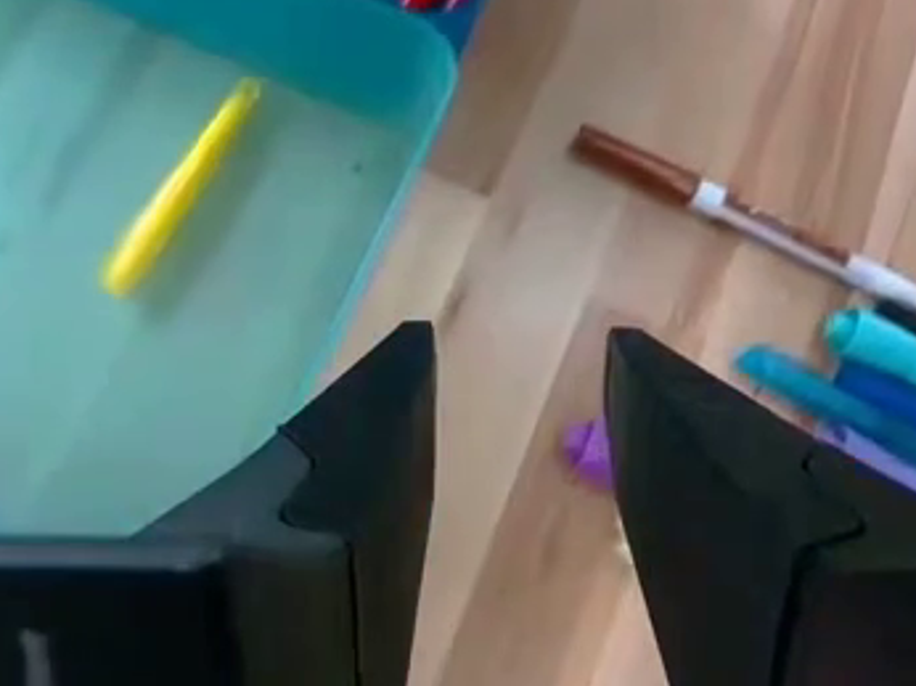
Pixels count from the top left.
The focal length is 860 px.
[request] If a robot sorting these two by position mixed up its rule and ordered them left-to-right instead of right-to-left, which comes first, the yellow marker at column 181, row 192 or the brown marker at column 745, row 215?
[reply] the yellow marker
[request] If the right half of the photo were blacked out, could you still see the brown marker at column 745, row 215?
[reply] no
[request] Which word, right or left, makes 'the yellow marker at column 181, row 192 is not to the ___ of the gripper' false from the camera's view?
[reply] left
